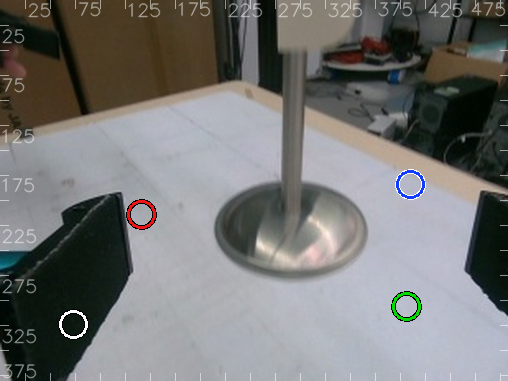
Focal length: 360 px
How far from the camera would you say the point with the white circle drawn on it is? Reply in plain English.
Depth: 6.8 cm.
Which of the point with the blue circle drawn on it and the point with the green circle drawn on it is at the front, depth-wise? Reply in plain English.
It's the point with the green circle drawn on it.
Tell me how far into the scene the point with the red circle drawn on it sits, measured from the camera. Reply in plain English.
37.7 cm, roughly.
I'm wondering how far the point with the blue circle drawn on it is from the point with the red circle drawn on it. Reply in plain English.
roughly 29.9 cm
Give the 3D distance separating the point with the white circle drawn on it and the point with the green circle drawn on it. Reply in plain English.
Best guess: 25.4 cm.
